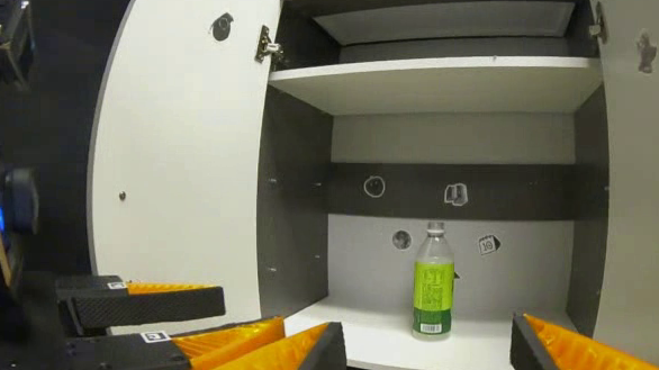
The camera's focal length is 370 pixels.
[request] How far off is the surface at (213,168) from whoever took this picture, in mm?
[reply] 426 millimetres or so.
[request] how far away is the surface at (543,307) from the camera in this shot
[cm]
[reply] It's roughly 52.6 centimetres from the lens.
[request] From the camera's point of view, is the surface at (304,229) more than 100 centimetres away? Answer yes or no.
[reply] No.
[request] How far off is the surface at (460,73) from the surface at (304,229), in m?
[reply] They're about 0.391 metres apart.
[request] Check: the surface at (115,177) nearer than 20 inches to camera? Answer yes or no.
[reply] Yes.
